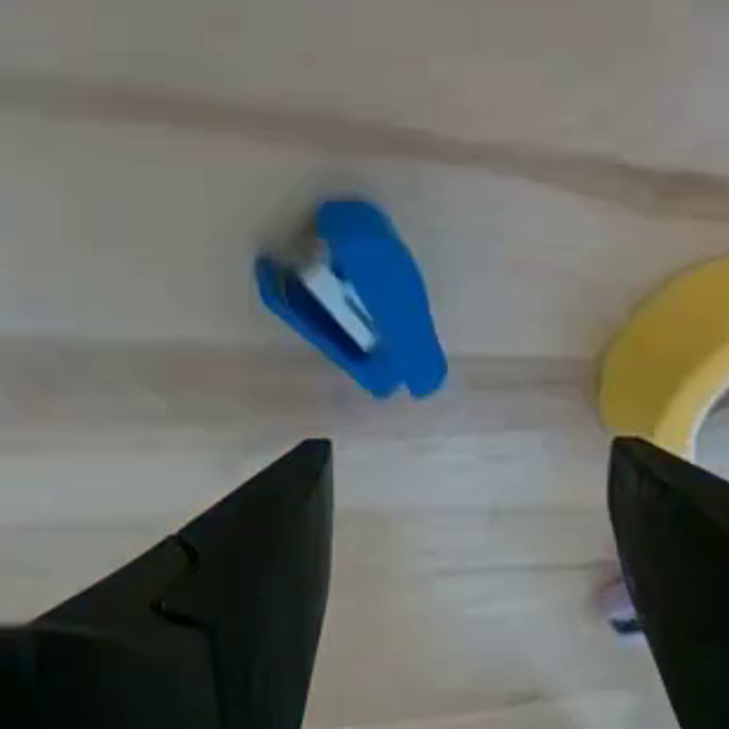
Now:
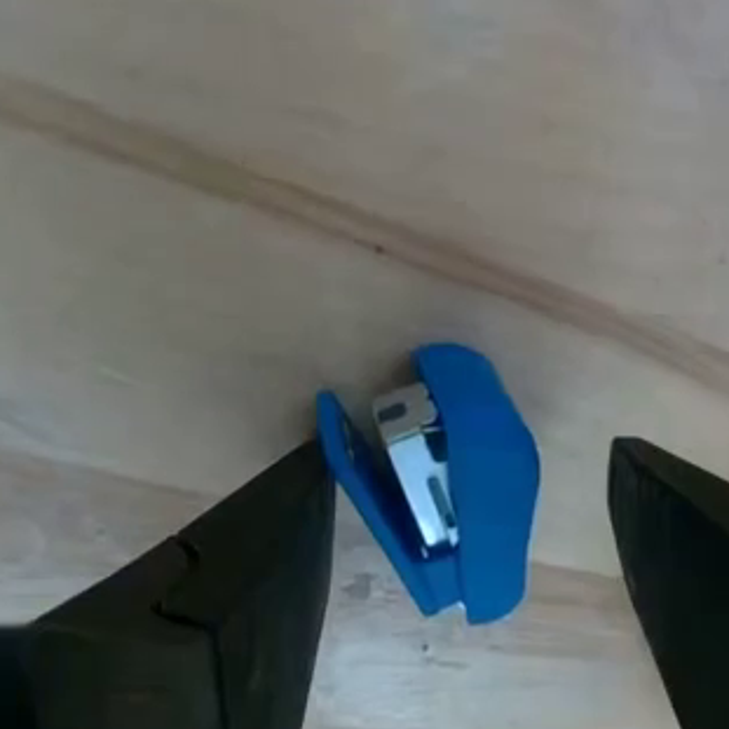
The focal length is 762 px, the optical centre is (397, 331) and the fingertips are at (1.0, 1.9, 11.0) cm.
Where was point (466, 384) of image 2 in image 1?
[356, 228]
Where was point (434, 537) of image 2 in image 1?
[365, 340]
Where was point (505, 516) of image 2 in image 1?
[409, 316]
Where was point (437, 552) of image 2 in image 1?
[369, 350]
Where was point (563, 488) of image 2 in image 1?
[461, 288]
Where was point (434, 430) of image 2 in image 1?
[333, 262]
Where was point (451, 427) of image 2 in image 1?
[345, 259]
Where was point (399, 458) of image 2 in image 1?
[318, 289]
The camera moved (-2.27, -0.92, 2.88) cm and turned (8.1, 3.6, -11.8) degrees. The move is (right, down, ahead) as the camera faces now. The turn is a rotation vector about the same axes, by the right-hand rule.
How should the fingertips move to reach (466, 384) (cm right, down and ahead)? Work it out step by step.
Same point in image 1: (356, 228)
Lens distortion: small
With the camera's turn undone = (356, 228) rotated by (-8.1, -3.6, 11.8) degrees = (319, 324)
Parallax in x = 319 - 466 = -147 px
Pixels from centre = 319 - 397 = -78 px
Depth = (focal length * move right - pixels from centre * move ahead) / parallax = (762 * (-2.27) - (-78) * 2.88) / (-147) = (-1729.74 - (-224.64)) / (-147) = -1505.1 / (-147) = 10.2 cm
Right of the camera = (x - centre x) * depth / focal length = (466 - 397) * 10.2 / 762 = 0.9 cm
Down from the camera = (y - centre y) * depth / focal length = (384 - 331) * 10.2 / 762 = 0.7 cm
Offset = (right, down, depth) - fingertips = (0.9, 0.7, 10.2) - (1.0, 1.9, 11.0) = (-0.1, -1.2, -0.8) cm
If I closed now, would that point be between the fingertips? maybe
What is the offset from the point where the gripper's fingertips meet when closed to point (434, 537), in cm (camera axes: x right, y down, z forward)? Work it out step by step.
Same point in image 1: (365, 340)
Lens distortion: small
With the camera's turn undone = (365, 340) rotated by (-8.1, -3.6, 11.8) degrees = (304, 436)
Parallax in x = 304 - 434 = -130 px
Pixels from centre = 304 - 397 = -93 px
Depth = (focal length * move right - pixels from centre * move ahead) / parallax = (762 * (-2.27) - (-93) * 2.88) / (-130) = (-1729.74 - (-267.84)) / (-130) = -1461.9 / (-130) = 11.2 cm
Right of the camera = (x - centre x) * depth / focal length = (434 - 397) * 11.2 / 762 = 0.5 cm
Down from the camera = (y - centre y) * depth / focal length = (537 - 331) * 11.2 / 762 = 3.0 cm
Offset = (right, down, depth) - fingertips = (0.5, 3.0, 11.2) - (1.0, 1.9, 11.0) = (-0.5, 1.1, 0.2) cm
If I closed now, would that point be between the fingertips? maybe
